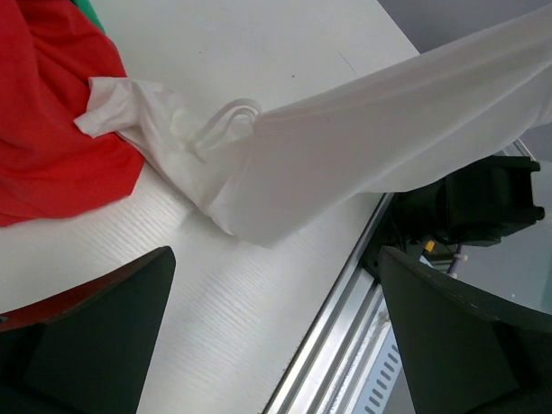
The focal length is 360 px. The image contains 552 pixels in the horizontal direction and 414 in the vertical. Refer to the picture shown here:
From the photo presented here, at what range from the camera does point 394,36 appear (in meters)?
0.527

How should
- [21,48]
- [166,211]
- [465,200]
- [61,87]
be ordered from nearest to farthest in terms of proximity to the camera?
[21,48] → [61,87] → [166,211] → [465,200]

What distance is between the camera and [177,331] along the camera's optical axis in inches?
12.02

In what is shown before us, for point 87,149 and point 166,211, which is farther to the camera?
point 166,211

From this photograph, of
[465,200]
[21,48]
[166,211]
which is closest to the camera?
[21,48]

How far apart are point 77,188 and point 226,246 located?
13.7 cm

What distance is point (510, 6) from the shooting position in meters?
0.498

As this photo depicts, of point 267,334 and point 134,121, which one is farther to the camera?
point 267,334

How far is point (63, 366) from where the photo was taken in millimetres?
75

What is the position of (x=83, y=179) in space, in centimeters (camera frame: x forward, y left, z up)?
(26.9, 14.6, 2.1)

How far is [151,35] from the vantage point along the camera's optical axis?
34.6cm

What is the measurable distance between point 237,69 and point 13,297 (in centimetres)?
29.2

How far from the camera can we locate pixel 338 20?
1.562 ft

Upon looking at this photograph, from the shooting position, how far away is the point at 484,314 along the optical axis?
7.8 centimetres

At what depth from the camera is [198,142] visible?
343mm

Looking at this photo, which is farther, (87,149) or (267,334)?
(267,334)

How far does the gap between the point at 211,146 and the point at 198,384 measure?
216 mm

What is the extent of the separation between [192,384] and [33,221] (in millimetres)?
186

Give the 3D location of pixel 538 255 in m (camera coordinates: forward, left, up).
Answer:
(0.597, -0.453, -0.084)

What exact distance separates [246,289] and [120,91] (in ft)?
0.667

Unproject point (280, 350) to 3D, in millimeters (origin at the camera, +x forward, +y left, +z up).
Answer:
(347, -5, -142)

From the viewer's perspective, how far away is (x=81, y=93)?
0.279 meters

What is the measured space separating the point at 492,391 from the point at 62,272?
0.962 ft
